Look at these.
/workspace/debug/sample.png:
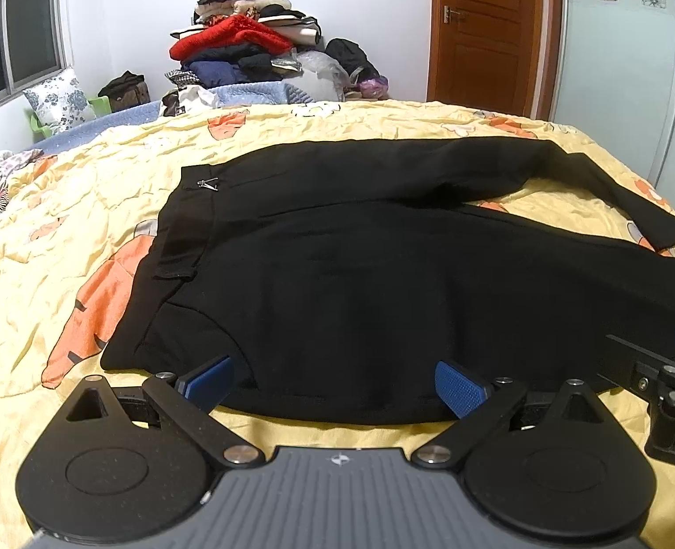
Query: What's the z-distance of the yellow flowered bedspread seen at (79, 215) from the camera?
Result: 0.356 m.
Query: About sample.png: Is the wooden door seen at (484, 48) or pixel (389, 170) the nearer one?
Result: Pixel (389, 170).
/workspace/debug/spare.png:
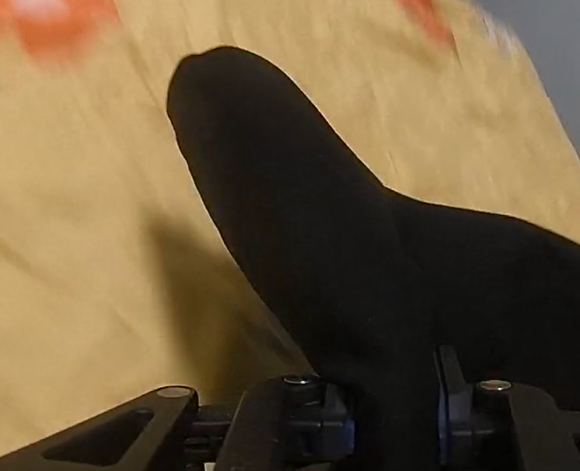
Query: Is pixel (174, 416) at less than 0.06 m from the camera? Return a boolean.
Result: False
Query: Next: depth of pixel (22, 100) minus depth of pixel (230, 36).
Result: -0.114 m.
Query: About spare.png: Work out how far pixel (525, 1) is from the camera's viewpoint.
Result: 1.199 m.
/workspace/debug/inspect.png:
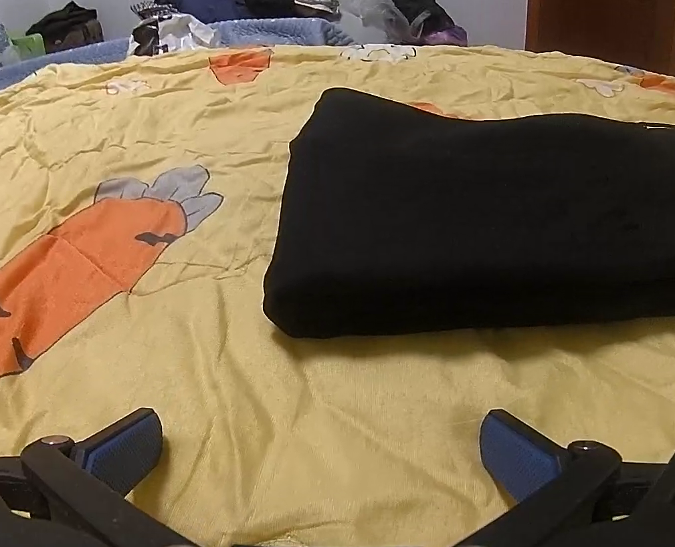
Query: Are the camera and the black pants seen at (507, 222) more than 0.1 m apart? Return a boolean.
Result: True
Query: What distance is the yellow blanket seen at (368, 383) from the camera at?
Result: 0.167 m.
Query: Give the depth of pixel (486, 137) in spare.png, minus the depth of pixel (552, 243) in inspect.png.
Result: 0.308 m.
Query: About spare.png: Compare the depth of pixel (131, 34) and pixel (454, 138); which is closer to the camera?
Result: Pixel (131, 34).
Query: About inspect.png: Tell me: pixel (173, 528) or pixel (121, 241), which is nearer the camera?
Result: Pixel (173, 528).
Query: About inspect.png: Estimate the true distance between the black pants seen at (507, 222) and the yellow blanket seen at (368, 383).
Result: 0.088 m.
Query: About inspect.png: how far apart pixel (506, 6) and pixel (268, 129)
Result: 2.286 m.
